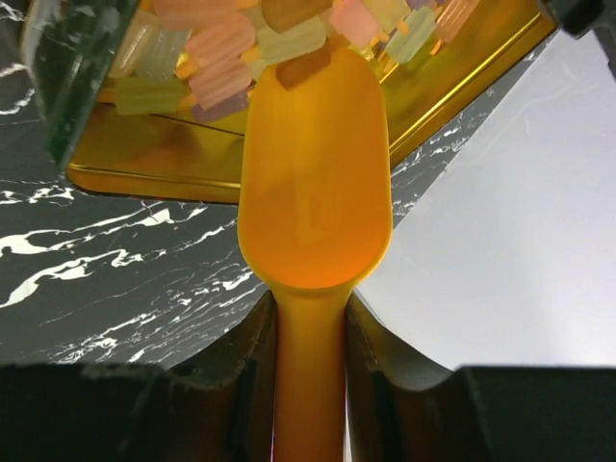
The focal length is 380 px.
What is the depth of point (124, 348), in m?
0.38
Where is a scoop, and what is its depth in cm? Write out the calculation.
Location: (315, 218)
Opposite edges: (243, 254), (383, 254)
Span in the image = 383 - 243 = 140 px
True span ≈ 4.2 cm
Distance from the camera = focal length * true span / span in the image = 380 * 4.2 / 140 = 11.4 cm
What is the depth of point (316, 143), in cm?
11.6
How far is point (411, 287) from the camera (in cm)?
71.4
